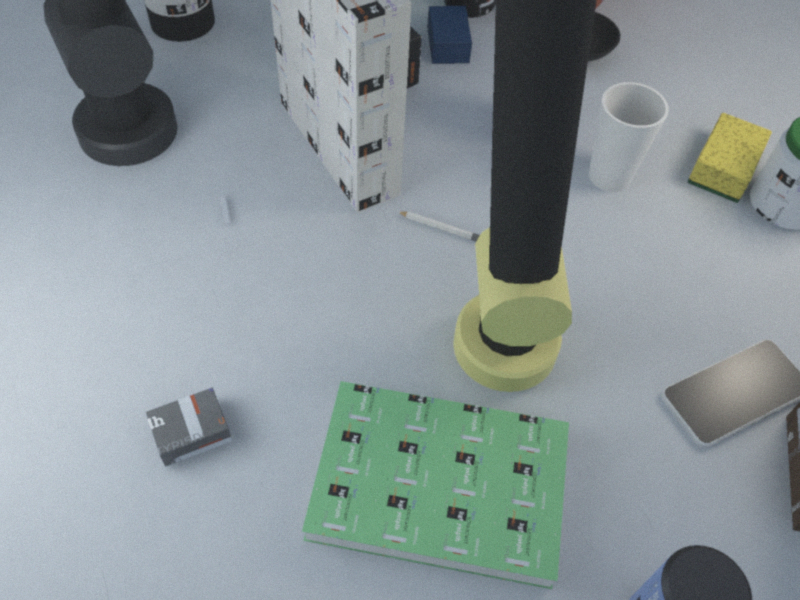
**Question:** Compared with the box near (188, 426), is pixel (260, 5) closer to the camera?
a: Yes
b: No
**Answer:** b

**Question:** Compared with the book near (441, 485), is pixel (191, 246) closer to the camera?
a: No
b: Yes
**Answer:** a

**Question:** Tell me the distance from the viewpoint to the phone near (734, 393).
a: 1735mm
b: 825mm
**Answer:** b

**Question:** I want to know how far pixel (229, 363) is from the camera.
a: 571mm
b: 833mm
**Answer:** b

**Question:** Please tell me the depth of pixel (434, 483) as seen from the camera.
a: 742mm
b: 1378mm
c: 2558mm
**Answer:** a

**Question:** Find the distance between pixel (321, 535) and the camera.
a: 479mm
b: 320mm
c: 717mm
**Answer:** c

